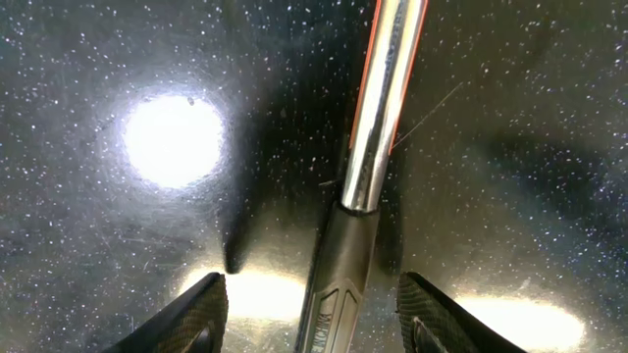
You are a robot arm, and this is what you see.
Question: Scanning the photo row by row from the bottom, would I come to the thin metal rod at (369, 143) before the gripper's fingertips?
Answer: No.

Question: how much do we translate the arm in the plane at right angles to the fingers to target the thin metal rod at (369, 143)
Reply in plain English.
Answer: 14 mm to the right and 44 mm up in the gripper's frame.

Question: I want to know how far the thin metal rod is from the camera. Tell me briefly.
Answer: About 80 mm.

